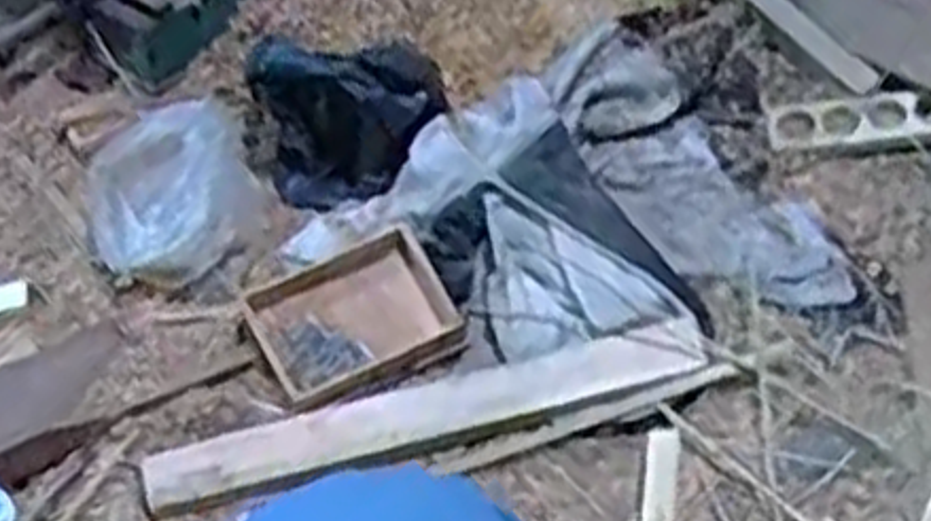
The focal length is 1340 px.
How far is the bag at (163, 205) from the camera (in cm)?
119.8
